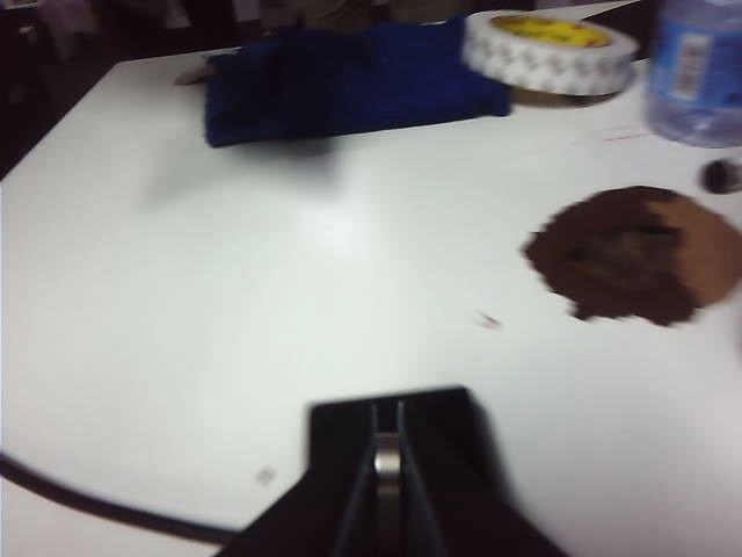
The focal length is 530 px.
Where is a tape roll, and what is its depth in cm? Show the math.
Location: (550, 48)
Edge pixels: (465, 40), (630, 69)
Apparent size = sqrt((630 - 465)**2 + (69 - 40)**2) = 168 px
Actual size ~ 11.0 cm
Depth = focal length * actual size / apparent size = 530 * 11.0 / 168 = 34.7 cm
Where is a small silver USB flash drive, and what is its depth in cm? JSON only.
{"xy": [386, 458], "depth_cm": 9.2}
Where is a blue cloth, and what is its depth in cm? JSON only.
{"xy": [347, 82], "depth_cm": 38.5}
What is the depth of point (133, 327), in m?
0.220
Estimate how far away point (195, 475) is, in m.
0.164
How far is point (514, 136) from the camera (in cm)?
32.1
